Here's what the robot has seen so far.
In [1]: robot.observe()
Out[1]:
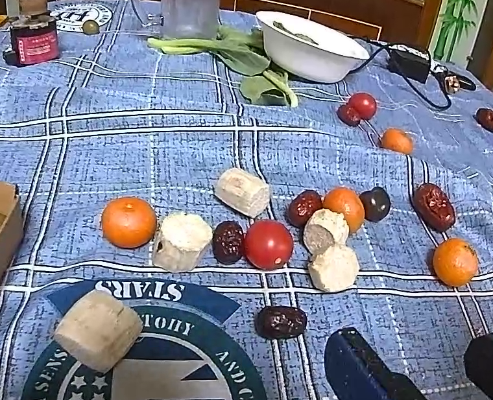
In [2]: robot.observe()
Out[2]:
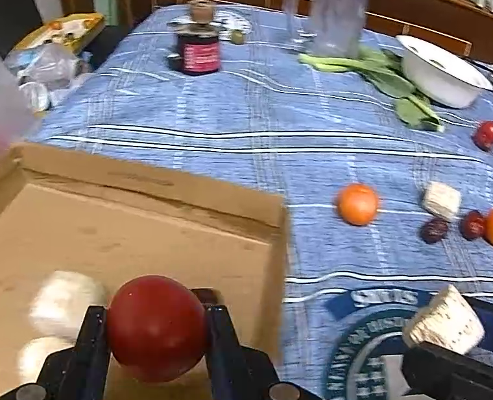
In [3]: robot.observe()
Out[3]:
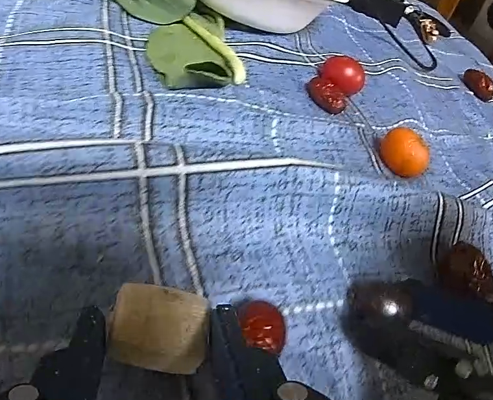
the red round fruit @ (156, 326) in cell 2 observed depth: 100 mm.
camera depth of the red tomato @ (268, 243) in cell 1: 233 mm.
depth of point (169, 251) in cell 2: 256 mm.
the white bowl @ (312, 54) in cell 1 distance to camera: 434 mm.
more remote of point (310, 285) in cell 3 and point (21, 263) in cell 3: Point (310, 285) in cell 3.
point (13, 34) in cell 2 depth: 1007 mm.
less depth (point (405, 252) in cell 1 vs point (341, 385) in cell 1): Point (341, 385) in cell 1.
